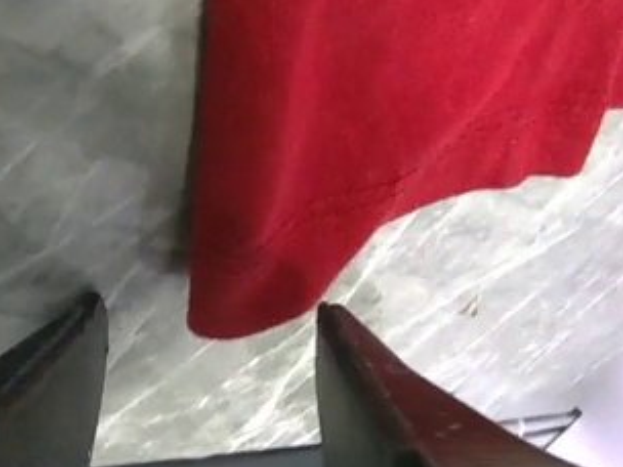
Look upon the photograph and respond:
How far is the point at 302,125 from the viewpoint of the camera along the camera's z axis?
13.5cm

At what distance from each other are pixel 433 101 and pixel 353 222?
0.093 feet

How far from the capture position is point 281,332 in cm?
20.7

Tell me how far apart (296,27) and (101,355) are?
74 mm

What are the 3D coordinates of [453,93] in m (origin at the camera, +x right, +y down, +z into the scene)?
(0.028, -0.028, 0.161)

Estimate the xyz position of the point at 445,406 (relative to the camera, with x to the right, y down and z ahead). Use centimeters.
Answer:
(1.6, 2.0, 9.6)

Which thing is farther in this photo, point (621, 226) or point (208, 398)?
point (621, 226)

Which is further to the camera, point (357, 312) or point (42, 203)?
point (357, 312)

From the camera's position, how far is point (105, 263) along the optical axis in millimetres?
140

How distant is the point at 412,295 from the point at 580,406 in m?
0.47

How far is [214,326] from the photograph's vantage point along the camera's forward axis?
157mm

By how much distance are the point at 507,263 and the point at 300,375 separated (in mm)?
90

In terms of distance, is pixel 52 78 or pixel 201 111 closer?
pixel 52 78

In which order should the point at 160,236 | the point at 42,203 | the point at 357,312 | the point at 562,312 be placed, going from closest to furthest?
the point at 42,203 → the point at 160,236 → the point at 357,312 → the point at 562,312

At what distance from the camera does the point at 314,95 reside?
134 mm

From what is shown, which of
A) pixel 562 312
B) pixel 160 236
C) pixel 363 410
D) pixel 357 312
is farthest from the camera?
pixel 562 312

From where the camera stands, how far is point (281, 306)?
16.4 cm

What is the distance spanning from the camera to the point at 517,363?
40.9cm

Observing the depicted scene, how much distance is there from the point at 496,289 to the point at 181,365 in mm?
151

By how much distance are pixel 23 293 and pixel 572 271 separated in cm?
26.8

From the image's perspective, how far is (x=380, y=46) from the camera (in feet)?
0.46

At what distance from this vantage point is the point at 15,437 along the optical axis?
0.10 metres

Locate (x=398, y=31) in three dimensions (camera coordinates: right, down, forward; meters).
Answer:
(0.015, -0.035, 0.140)
